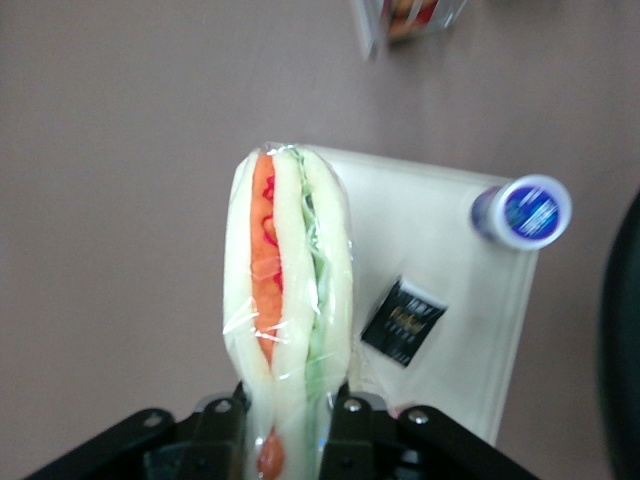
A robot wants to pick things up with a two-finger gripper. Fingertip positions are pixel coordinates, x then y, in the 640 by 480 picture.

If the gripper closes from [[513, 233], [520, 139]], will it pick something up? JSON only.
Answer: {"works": false, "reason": "finger_hits_object"}

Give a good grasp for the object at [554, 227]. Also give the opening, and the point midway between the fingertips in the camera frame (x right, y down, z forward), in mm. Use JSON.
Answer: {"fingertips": [[516, 166], [516, 259]], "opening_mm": 79, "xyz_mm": [163, -23, 326]}

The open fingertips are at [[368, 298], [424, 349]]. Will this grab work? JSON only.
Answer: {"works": true}

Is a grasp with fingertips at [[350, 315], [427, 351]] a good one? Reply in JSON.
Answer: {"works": true}

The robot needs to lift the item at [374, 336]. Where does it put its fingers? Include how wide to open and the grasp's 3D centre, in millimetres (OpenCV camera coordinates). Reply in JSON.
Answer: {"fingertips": [[367, 297], [431, 336]], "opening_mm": 74, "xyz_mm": [75, 77, 386]}

